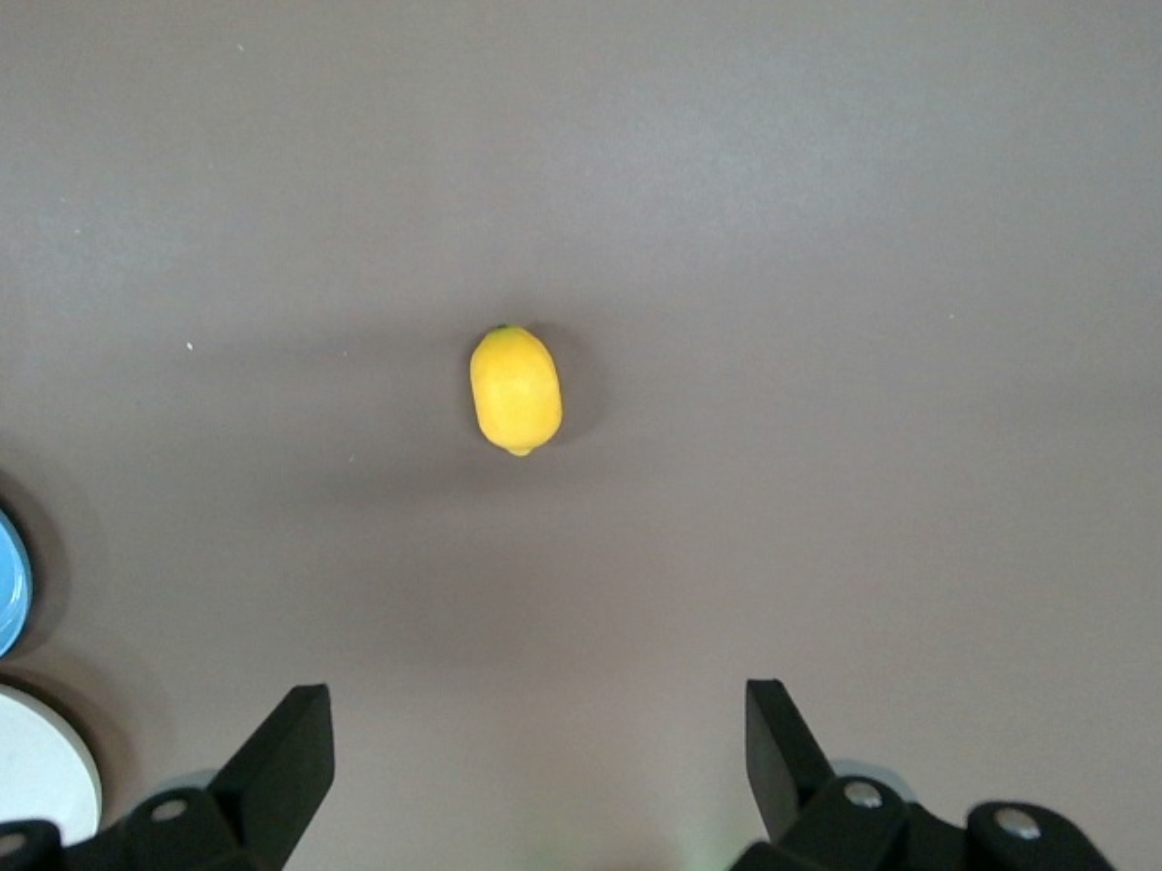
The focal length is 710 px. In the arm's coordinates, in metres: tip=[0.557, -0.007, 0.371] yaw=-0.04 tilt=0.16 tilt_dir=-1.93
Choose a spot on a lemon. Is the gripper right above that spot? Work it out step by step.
Lemon: pixel (514, 372)
Spot straight below the gripper: (590, 385)
Gap right in the image ~ -0.049 m
Gap up in the image ~ 0.020 m
Image right, in the arm's axes = (cos(yaw), sin(yaw)) = (cos(-0.04), sin(-0.04)) = (0.999, -0.040)
Image up, in the arm's axes = (-sin(yaw), cos(yaw)) = (0.040, 0.999)
Move = gap right * image right + gap up * image up = -0.049 * (0.999, -0.040) + 0.020 * (0.040, 0.999) = (-0.048, 0.022) m
New position = tip + move = (0.557, -0.007) + (-0.048, 0.022) = (0.509, 0.015) m
Distance to move = sqrt((-0.048)**2 + 0.022**2) = 0.053 m
Lined up (within 0.02 m)? 0.053 >= 0.02, so no
